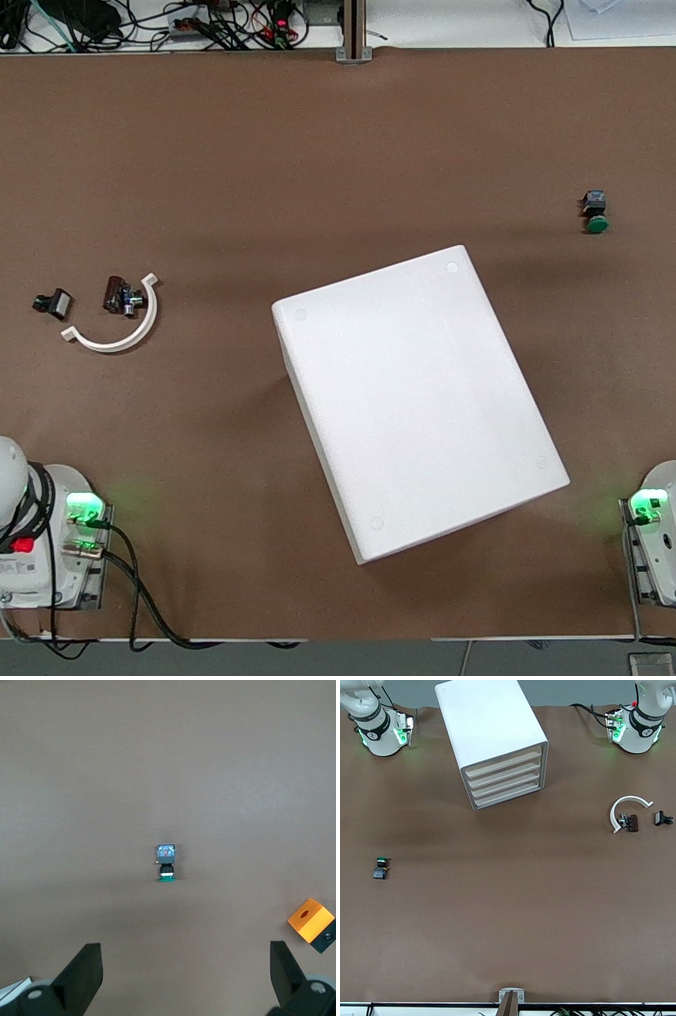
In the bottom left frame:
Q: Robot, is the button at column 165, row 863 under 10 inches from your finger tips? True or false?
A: false
